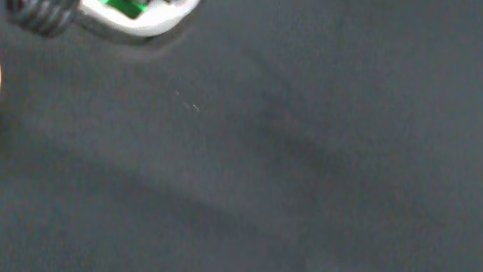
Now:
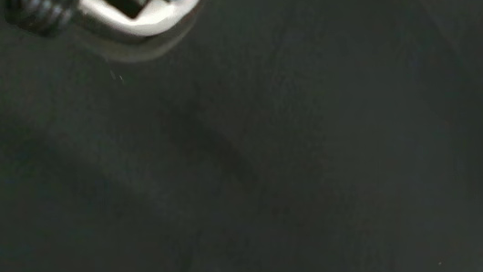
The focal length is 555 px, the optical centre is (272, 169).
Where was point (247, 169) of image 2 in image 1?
[338, 165]
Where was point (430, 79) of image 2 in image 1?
out of view
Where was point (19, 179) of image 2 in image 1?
[121, 218]
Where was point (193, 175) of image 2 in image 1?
[285, 182]
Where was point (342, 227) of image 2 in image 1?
[458, 204]
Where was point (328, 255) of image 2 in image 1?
[450, 235]
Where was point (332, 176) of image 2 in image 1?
[432, 154]
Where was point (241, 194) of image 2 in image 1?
[338, 191]
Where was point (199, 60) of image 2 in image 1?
[263, 72]
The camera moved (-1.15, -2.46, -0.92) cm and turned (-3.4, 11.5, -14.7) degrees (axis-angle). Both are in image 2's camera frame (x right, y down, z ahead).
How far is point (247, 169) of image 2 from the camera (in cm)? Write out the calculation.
Same point in image 1: (338, 165)
Lens distortion: small
With the camera's turn undone = (338, 165) rotated by (3.4, -11.5, 14.7) degrees = (230, 135)
Shift in y = 135 - 169 = -34 px
Pixels from centre = 135 - 169 = -34 px
Depth = (focal length * move down - pixels from centre * move ahead) / shift = (555 * (-2.46) - (-34) * (-0.92)) / (-34) = (-1365.3 - 31.28) / (-34) = -1396.58 / (-34) = 41.1 cm
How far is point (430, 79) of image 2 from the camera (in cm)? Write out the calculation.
Same point in image 1: out of view, so can't triangulate
Depth: about 65.8 cm
